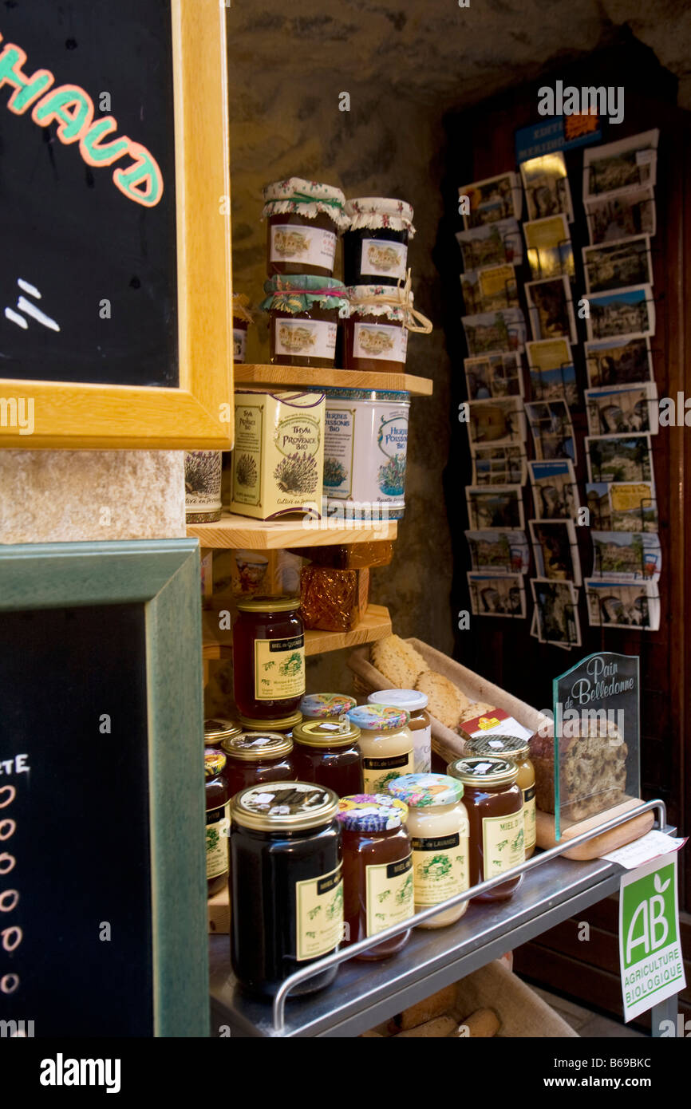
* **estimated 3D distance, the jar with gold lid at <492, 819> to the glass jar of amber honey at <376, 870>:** 14 centimeters
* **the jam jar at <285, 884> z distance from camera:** 86 centimeters
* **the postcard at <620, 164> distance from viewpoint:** 169 centimeters
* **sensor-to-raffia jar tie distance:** 124 centimeters
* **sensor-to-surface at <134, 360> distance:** 70 centimeters
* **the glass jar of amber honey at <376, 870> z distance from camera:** 92 centimeters
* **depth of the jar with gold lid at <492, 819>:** 102 centimeters
